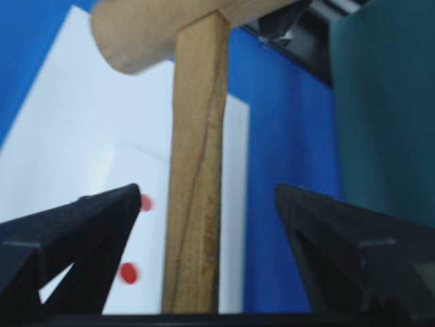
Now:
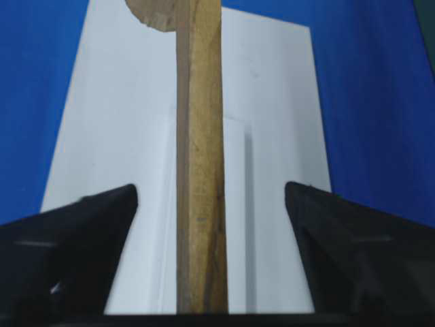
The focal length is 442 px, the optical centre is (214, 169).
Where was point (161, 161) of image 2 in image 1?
[101, 188]
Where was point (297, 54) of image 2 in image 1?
[237, 125]
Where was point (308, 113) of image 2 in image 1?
[237, 178]
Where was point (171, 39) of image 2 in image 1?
[134, 80]
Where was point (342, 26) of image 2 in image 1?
[278, 112]
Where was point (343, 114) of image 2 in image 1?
[265, 187]
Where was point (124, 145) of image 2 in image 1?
[70, 163]
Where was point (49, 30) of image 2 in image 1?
[23, 37]
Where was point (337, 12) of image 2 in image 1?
[276, 100]
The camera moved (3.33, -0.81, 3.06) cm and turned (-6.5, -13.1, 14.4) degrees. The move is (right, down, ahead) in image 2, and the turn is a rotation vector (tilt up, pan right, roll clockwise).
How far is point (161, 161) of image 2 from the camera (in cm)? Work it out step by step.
In image 1: (101, 188)
Lens distortion: small
With the camera's turn undone = (101, 188) rotated by (6.5, 13.1, -14.4) degrees = (205, 153)
Parallax in x = 205 - 161 = 44 px
Pixels from centre = 205 - 214 = -9 px
Depth = (focal length * move right - pixels from centre * move ahead) / parallax = (442 * 3.33 - (-9) * 3.06) / 44 = (1471.86 - (-27.54)) / 44 = 1499.4 / 44 = 34.1 cm
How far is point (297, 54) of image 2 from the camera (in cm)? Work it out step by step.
In image 1: (237, 125)
Lens distortion: small
With the camera's turn undone = (237, 125) rotated by (6.5, 13.1, -14.4) degrees = (323, 54)
Parallax in x = 323 - 297 = 26 px
Pixels from centre = 323 - 214 = 109 px
Depth = (focal length * move right - pixels from centre * move ahead) / parallax = (442 * 3.33 - 109 * 3.06) / 26 = (1471.86 - 333.54) / 26 = 1138.32 / 26 = 43.8 cm
